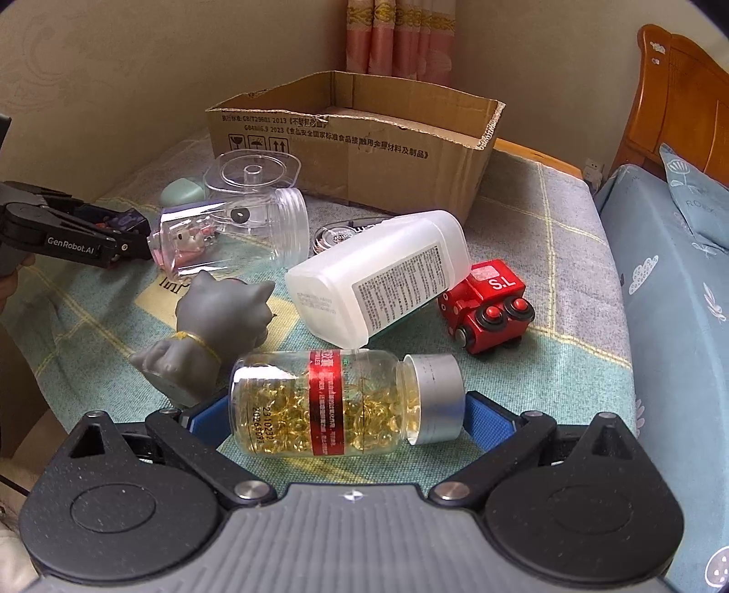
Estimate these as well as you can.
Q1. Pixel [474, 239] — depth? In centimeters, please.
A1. 26.2 cm

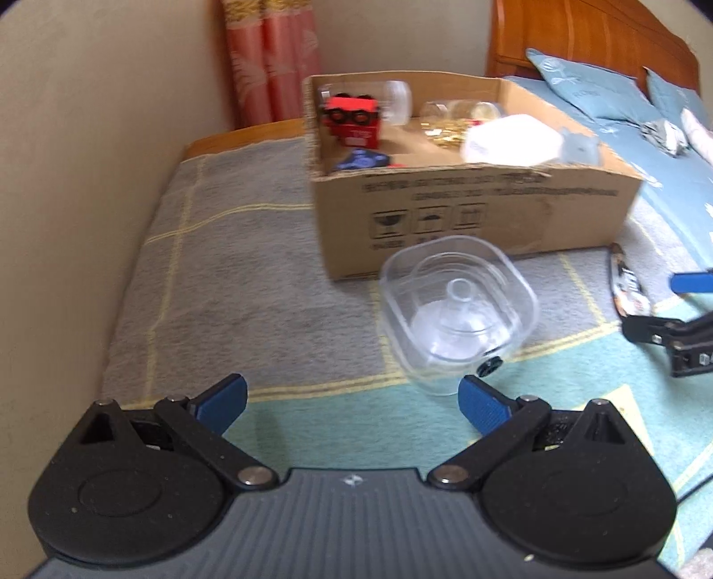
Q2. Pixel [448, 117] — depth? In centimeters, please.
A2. 28.9 cm

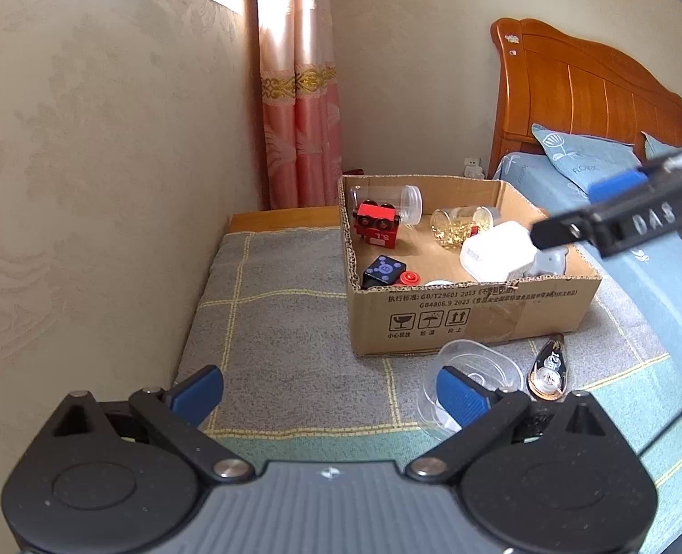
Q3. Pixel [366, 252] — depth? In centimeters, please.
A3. 39.8 cm

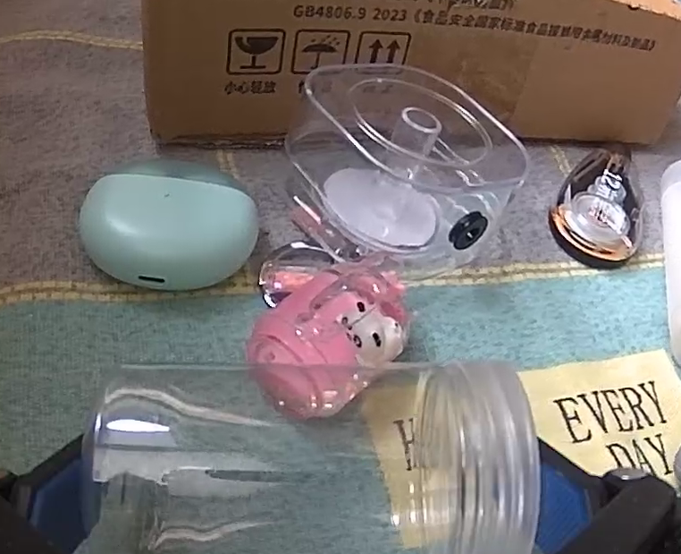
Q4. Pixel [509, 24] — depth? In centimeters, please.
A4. 24.7 cm

